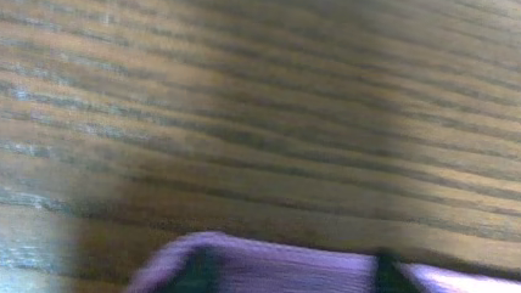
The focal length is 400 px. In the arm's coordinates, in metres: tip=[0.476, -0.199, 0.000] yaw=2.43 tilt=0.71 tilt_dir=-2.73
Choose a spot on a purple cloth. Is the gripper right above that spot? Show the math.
Purple cloth: pixel (296, 291)
Going straight down, the gripper lands at: (273, 261)
Offset right in the picture ≈ 0.006 m
Offset up in the picture ≈ -0.008 m
Picture right, in the arm's axes = (cos(yaw), sin(yaw)) = (cos(2.43), sin(2.43)) = (-0.757, 0.653)
Picture up, in the arm's axes = (-sin(yaw), cos(yaw)) = (-0.653, -0.757)
Move = offset right · picture right + offset up · picture up = 0.006 · (-0.757, 0.653) + (-0.008) · (-0.653, -0.757) = (0.001, 0.010) m
Goal = tip + move = (0.476, -0.199) + (0.001, 0.010) = (0.477, -0.189) m
Length of the move = √(0.001² + 0.010²) = 0.010 m
Lined up (within 0.02 m)? 0.010 < 0.02, so yes
